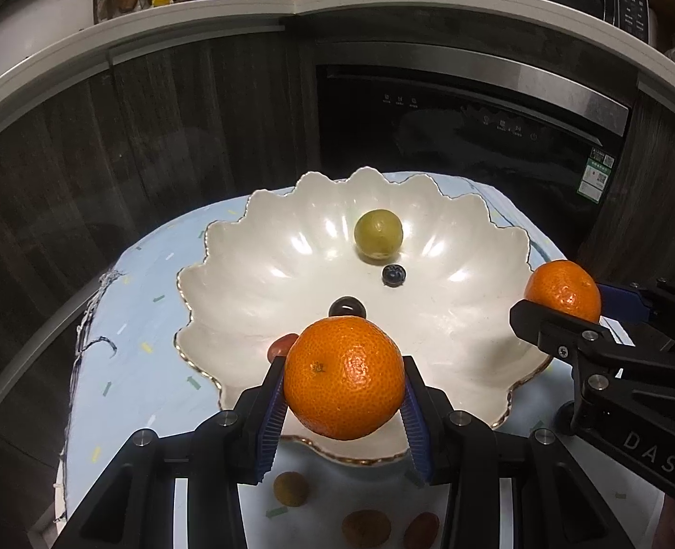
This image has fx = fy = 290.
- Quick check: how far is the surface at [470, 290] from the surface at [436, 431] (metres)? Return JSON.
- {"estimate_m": 0.210}
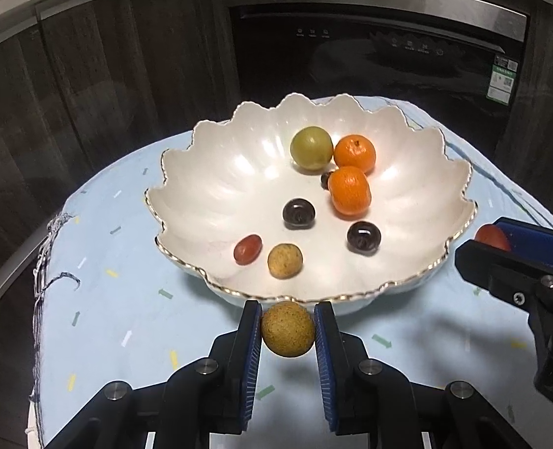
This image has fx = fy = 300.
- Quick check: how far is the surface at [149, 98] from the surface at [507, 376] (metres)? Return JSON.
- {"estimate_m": 0.676}
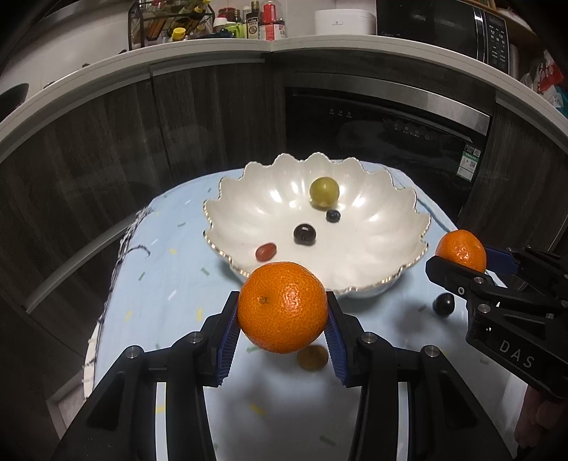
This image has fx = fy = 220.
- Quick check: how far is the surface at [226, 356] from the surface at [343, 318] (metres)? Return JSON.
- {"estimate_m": 0.051}
